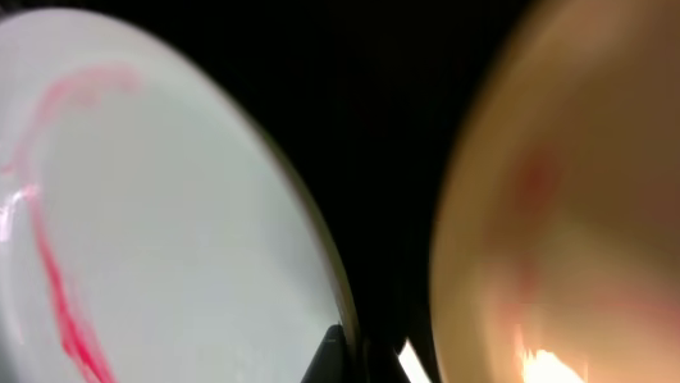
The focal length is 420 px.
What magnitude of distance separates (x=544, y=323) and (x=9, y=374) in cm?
20.5

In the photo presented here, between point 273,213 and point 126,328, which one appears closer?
point 273,213

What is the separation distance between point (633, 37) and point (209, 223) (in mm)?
121

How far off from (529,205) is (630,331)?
0.04 m

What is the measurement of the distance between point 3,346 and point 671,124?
0.24 m

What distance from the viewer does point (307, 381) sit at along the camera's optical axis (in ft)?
0.22

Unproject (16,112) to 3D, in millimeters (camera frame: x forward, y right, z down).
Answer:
(151, -117, -29)

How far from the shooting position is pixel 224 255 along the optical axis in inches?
5.06

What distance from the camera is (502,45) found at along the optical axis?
10.3 centimetres

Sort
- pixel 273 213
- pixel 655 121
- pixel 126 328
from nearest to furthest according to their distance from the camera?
pixel 655 121, pixel 273 213, pixel 126 328

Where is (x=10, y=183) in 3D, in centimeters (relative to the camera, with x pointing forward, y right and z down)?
(15.8, -12.6, -0.3)

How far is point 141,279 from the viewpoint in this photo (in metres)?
0.14

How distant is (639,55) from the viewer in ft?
0.31

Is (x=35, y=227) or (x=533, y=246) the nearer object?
(x=533, y=246)

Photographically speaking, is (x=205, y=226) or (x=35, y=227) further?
(x=35, y=227)

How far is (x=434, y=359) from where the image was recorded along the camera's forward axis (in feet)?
0.38

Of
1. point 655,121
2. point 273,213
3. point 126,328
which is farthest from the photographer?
point 126,328

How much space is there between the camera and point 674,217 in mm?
94

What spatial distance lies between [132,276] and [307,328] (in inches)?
2.63

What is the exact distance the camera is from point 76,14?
5.37 inches

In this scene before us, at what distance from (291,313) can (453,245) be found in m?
0.05

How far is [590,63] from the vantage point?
0.317ft

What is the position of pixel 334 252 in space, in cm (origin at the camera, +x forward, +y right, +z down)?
(12.4, -0.1, 1.8)
